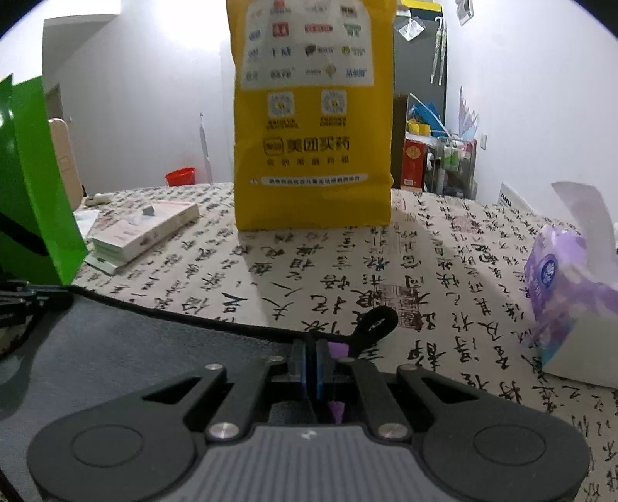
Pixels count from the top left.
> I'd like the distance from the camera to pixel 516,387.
5.7 inches
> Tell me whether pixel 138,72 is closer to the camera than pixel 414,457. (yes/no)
No
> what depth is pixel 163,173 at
105.7 inches
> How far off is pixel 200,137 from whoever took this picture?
95.5 inches
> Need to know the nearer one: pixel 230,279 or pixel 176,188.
Pixel 230,279
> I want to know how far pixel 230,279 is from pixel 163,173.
121.7 inches
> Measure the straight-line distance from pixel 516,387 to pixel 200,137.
116.8 inches
